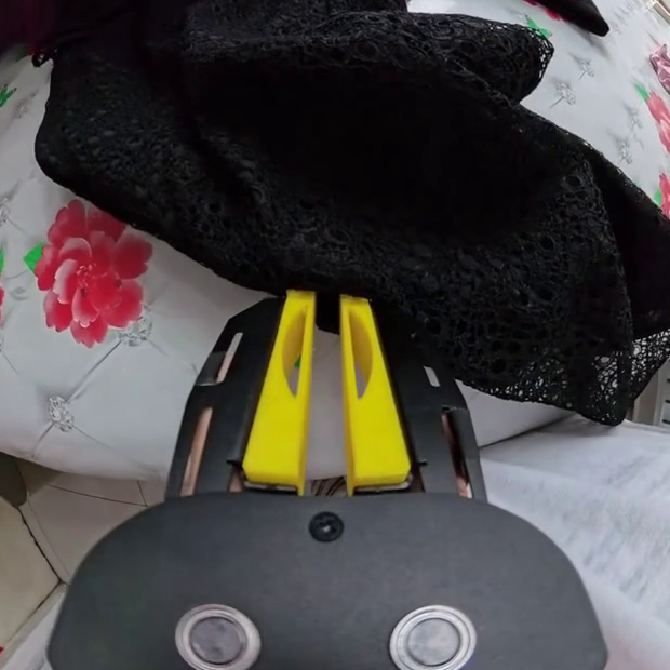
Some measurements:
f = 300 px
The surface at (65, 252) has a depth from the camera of 0.256 metres.
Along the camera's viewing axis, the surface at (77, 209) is 0.253 metres out.
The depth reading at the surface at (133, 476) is 0.286 metres.
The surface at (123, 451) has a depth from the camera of 0.274 metres.
